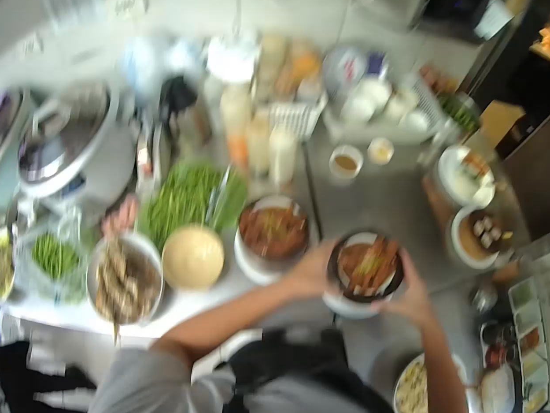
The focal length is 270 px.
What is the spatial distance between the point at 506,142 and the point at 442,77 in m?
1.896

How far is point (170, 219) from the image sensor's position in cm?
62.1

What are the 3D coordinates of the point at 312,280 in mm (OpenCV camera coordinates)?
(61, 124, 438)

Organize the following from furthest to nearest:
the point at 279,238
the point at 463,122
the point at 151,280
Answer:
the point at 463,122 → the point at 151,280 → the point at 279,238

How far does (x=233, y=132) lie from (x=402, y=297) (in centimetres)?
51.8

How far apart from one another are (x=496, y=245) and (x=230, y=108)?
81.1cm

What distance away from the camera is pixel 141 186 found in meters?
0.630

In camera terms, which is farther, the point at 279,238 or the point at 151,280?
the point at 151,280

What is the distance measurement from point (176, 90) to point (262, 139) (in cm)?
27.2

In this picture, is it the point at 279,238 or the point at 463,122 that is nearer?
the point at 279,238

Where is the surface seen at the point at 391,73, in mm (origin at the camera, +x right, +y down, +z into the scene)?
(375, -443, 759)

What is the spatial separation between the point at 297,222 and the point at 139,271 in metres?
0.384

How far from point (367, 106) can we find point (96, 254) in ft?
2.823

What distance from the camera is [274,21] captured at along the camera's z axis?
0.624m

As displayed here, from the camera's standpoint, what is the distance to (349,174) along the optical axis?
730 millimetres

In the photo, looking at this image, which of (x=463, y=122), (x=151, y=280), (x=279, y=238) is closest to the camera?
(x=279, y=238)

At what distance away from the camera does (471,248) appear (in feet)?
1.930

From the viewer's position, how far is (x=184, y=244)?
60.0 cm

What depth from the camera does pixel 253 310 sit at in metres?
0.413

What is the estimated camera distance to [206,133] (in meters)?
0.768

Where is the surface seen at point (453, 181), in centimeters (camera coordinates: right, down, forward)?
(54.8, -7.6, 70.4)

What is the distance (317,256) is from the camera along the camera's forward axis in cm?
47.2
